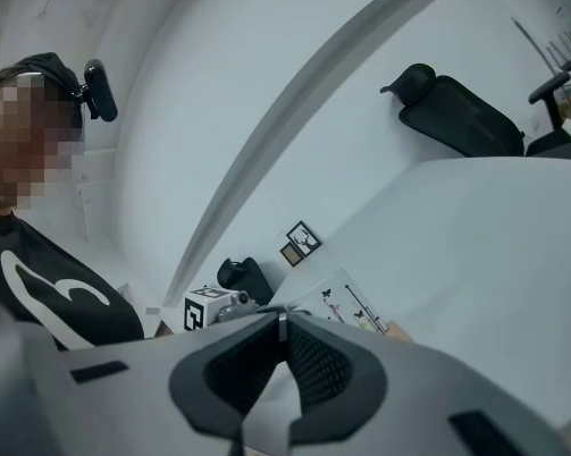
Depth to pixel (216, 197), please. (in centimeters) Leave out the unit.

113.2

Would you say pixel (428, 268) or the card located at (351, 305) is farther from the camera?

pixel (428, 268)

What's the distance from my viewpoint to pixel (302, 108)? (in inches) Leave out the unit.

33.2

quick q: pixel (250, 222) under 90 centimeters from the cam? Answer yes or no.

No

